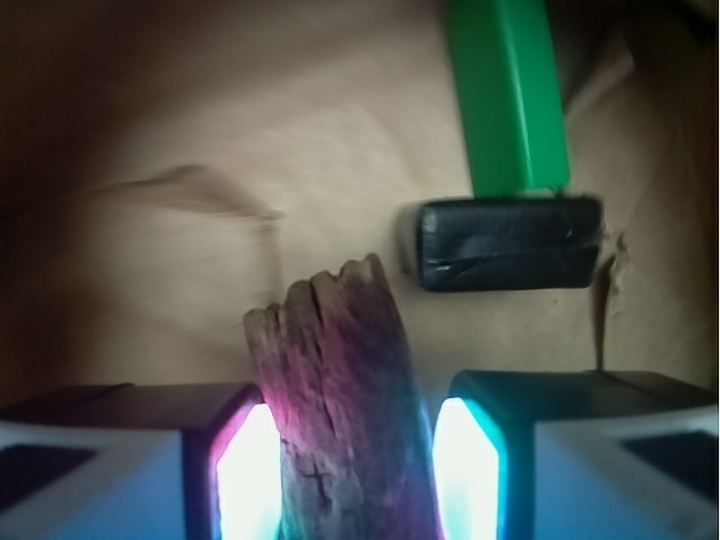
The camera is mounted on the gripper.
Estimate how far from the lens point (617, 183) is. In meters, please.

0.12 m

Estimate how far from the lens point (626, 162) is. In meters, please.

0.12 m

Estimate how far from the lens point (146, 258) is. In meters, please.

0.12 m

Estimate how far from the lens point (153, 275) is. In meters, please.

0.12 m

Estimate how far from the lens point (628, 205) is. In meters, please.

0.12 m

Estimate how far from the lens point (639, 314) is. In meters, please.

0.13 m

